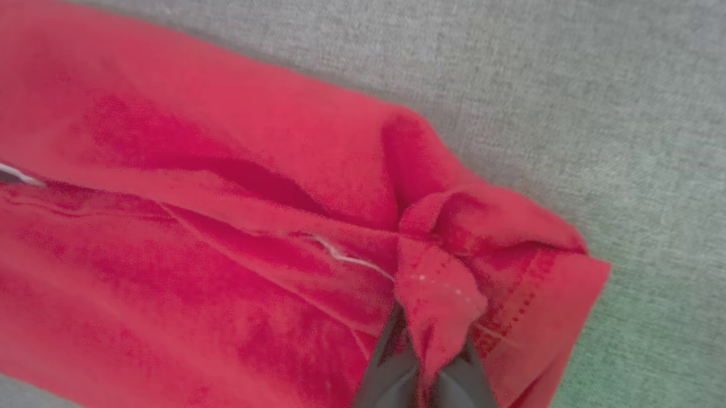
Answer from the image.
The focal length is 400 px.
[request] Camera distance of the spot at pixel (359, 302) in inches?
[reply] About 4.4 inches.
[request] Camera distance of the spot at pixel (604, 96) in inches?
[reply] About 4.1 inches.
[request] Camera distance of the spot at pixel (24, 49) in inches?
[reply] About 5.7 inches.
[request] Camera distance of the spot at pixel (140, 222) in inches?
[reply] About 5.6 inches.
